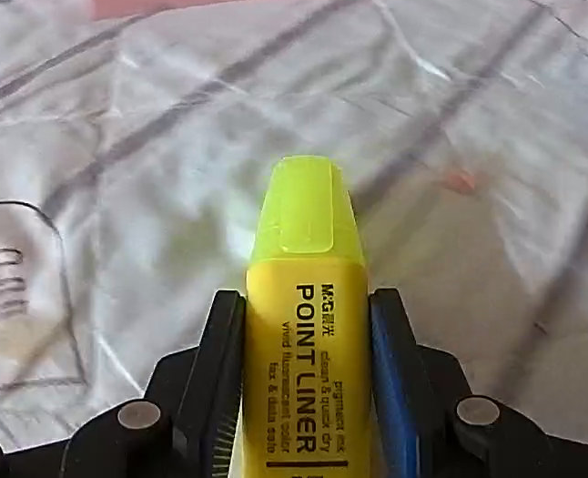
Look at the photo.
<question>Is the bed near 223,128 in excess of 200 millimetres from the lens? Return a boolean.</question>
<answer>false</answer>
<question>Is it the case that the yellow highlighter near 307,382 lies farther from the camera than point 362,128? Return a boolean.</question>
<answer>false</answer>
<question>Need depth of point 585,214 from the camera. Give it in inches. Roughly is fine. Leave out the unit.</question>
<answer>6</answer>
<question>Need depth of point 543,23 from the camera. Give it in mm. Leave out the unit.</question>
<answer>208</answer>
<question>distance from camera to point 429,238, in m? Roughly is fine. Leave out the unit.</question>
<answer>0.15</answer>
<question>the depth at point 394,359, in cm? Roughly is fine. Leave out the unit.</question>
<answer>9</answer>
